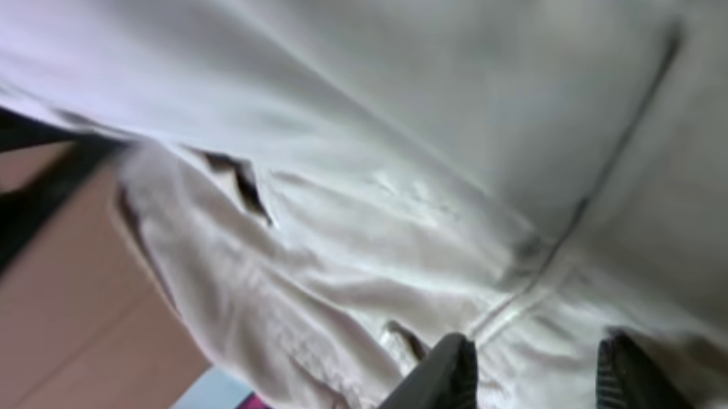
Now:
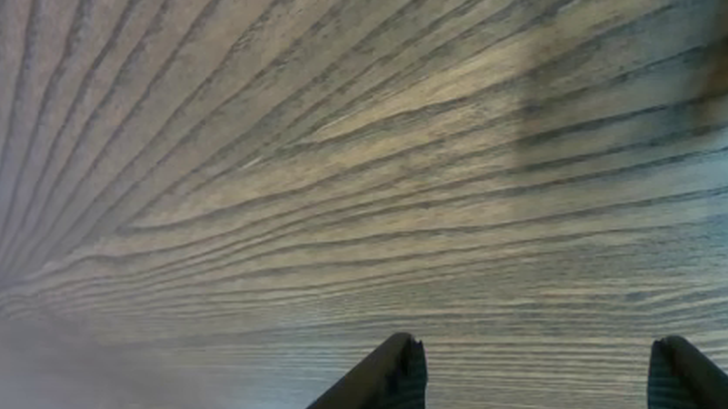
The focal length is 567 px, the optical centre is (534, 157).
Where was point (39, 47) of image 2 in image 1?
out of view
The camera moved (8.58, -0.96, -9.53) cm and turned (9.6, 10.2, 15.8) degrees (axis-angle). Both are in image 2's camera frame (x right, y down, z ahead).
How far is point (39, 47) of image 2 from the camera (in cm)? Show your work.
Match in image 1: out of view, so can't triangulate
Depth ~ 16.2 cm
